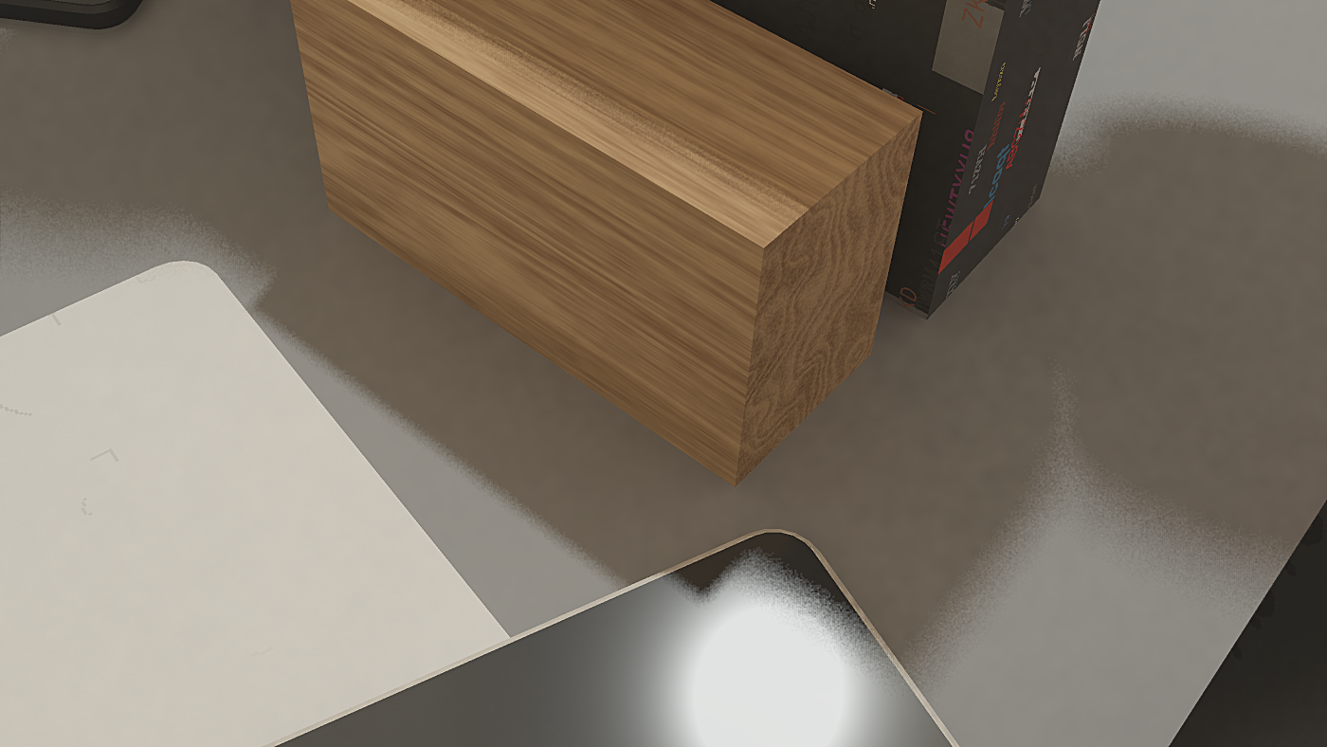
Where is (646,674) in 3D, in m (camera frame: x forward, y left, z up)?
(0.289, 0.003, -0.059)

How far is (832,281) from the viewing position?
311mm

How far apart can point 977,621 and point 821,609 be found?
0.035 meters

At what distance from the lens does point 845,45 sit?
0.327 meters

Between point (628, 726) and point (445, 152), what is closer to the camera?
point (628, 726)

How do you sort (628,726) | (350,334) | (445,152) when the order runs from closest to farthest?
(628,726) < (445,152) < (350,334)

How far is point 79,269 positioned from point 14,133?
59mm

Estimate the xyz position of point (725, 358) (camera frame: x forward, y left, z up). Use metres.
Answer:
(0.303, -0.013, 0.003)

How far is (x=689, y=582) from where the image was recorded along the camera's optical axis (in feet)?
0.995

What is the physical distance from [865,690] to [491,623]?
77mm

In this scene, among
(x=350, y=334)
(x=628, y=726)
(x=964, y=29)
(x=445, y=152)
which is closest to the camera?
(x=628, y=726)

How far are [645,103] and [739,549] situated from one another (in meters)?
0.094

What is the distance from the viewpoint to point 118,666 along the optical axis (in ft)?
0.969

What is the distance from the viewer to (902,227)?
13.78 inches

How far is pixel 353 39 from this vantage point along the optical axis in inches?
12.84

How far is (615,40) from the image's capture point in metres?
0.312

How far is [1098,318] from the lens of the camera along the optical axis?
0.368 m

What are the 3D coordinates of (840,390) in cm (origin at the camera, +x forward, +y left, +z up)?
(34.9, -4.2, -0.4)

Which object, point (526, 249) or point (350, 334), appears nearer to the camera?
point (526, 249)

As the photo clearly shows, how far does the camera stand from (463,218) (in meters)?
0.340

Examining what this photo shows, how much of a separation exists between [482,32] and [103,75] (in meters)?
0.158

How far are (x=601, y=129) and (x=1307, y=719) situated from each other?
17.1 centimetres
